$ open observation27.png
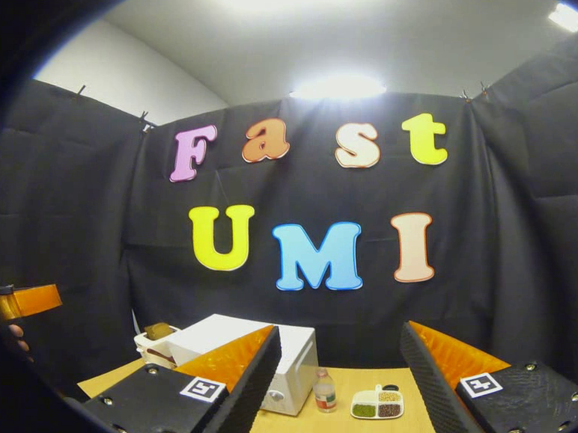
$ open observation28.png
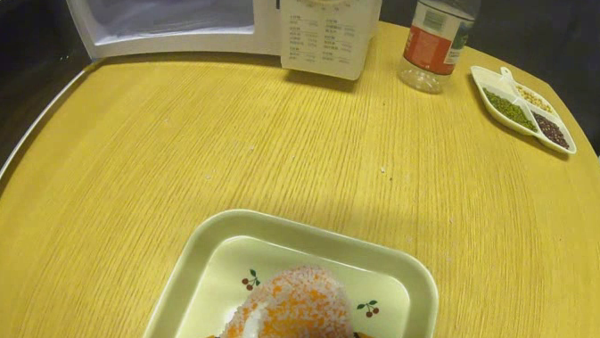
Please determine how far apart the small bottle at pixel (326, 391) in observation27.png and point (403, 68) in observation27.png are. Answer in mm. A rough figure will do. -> ~3237mm
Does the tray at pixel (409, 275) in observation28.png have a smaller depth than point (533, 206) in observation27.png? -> Yep
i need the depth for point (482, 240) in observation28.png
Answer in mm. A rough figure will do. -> ~181mm
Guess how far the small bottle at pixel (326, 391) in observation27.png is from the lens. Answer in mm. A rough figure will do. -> ~460mm
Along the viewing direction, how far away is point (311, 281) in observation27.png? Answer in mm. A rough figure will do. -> ~893mm
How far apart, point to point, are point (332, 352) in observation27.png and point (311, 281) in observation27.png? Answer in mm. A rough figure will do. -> ~357mm
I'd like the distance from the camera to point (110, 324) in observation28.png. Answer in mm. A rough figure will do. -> ~124mm
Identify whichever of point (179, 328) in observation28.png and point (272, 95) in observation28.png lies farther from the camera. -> Point (272, 95) in observation28.png
